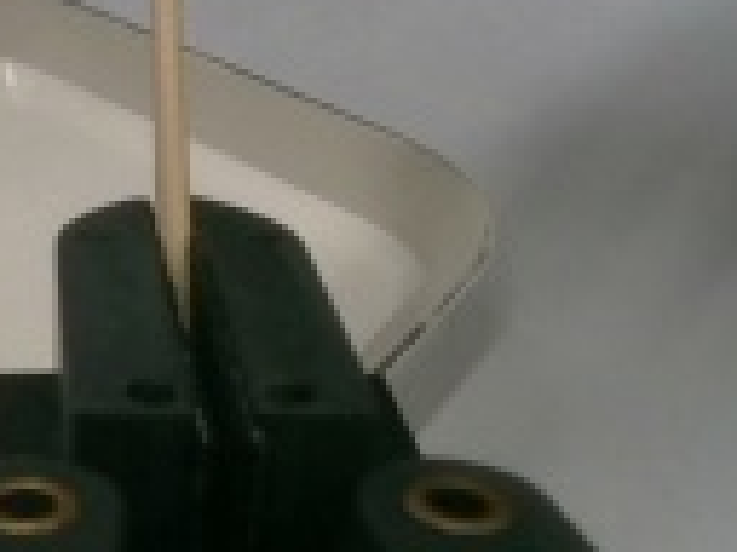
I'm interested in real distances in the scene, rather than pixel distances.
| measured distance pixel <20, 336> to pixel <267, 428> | 0.158 meters |
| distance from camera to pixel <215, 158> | 0.275 meters |
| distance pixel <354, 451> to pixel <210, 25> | 0.266 meters |
